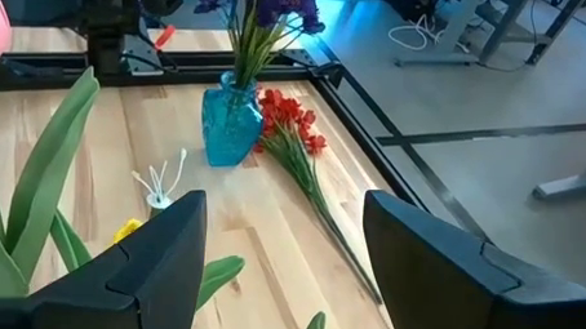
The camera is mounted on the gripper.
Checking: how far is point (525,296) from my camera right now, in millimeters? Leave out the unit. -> 62
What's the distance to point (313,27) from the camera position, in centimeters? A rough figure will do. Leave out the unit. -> 40
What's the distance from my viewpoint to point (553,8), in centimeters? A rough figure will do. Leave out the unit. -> 373
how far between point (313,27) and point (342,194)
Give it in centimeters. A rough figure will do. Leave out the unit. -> 27
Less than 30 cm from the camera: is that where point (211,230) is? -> no
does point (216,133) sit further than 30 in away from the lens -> no
